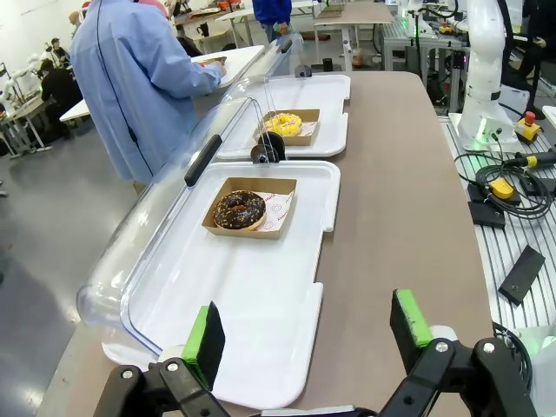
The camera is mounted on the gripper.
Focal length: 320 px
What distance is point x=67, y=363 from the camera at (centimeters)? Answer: Approx. 119.7 centimeters
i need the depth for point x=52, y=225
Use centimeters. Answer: Approx. 206.8 centimeters
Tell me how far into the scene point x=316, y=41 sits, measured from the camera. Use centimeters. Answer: Approx. 421.5 centimeters
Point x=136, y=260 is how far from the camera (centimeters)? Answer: Approx. 28.4 centimeters
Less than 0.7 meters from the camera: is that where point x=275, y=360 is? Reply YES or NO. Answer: YES
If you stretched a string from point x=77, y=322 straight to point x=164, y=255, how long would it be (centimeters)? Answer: Approx. 133.6 centimeters
